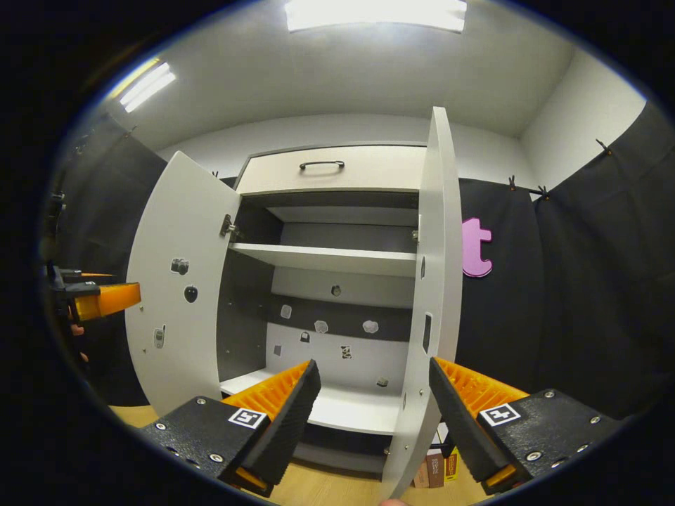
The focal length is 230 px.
(1) Could you estimate how far pixel <241, 260> is from the camera?
A) 423 millimetres
B) 285 millimetres
C) 627 millimetres
D) 929 millimetres
Solution: C)
(2) Could you estimate how far pixel <361, 163> is from the camera?
A) 512 millimetres
B) 290 millimetres
Solution: A)
(3) Could you estimate how far pixel <254, 407> is from the camera?
A) 38 millimetres
B) 9 millimetres
C) 19 millimetres
D) 77 millimetres
Solution: D)
(4) Could you estimate how far pixel <318, 126> is from the camera?
A) 1863 millimetres
B) 1050 millimetres
Solution: A)
(5) Could you estimate how far pixel <512, 354> is from the camera?
A) 1117 millimetres
B) 576 millimetres
C) 297 millimetres
Solution: B)
(6) Could you estimate how far pixel <179, 263> is from the camera?
A) 400 millimetres
B) 255 millimetres
Solution: A)
